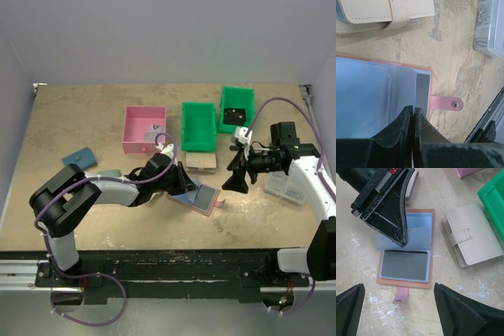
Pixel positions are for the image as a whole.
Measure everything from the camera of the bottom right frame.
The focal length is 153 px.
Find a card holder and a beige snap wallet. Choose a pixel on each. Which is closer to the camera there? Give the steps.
Card holder: pixel (404, 282), depth ~ 29.4 cm
Beige snap wallet: pixel (474, 234), depth ~ 25.9 cm
Comparison: 25.9 < 29.4
Answer: beige snap wallet
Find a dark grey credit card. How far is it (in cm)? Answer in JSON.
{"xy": [406, 264], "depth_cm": 30.2}
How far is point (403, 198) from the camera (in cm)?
21.1
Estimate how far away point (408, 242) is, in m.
0.267
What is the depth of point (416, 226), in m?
0.309
